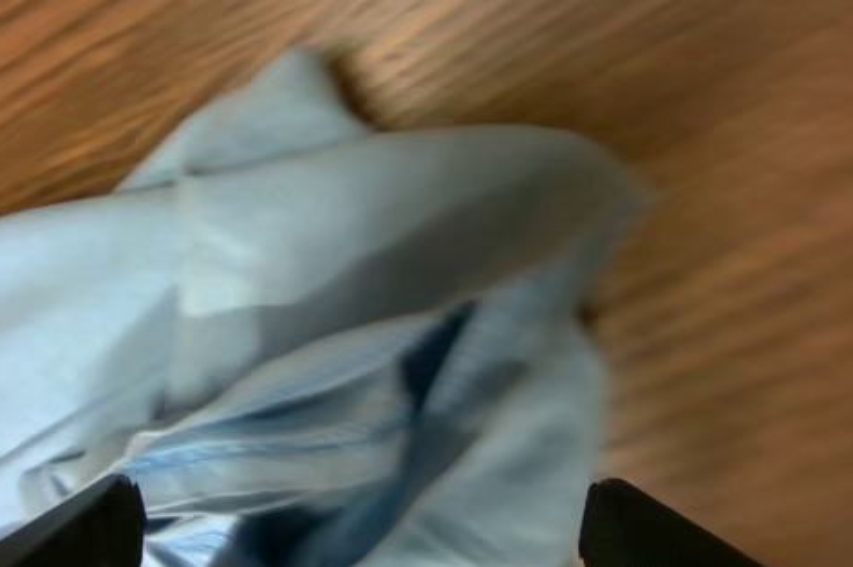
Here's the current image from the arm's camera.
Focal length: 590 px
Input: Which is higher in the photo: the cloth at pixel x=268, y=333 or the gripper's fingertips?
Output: the cloth at pixel x=268, y=333
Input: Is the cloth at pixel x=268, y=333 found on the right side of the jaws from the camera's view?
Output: no
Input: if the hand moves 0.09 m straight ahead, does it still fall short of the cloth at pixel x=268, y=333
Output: no
